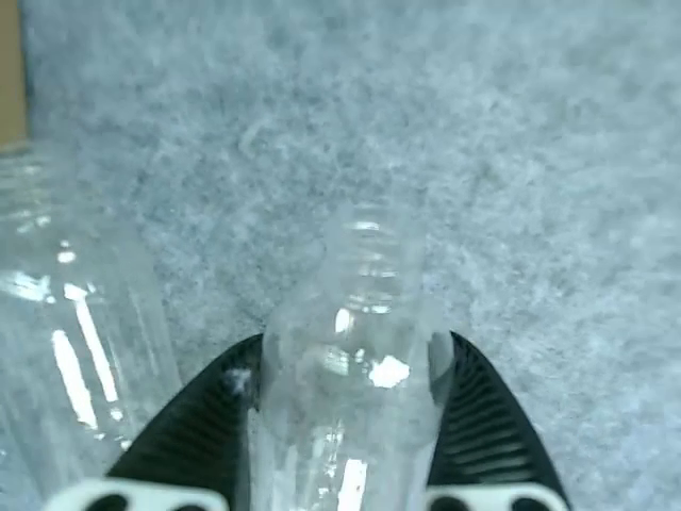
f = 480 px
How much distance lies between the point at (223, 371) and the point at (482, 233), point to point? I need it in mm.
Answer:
71 mm
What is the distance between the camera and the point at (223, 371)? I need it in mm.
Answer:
105 mm
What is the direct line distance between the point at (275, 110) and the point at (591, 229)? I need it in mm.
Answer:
83 mm
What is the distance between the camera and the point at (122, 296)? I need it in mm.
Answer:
137 mm
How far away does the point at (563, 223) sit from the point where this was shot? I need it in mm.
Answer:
121 mm
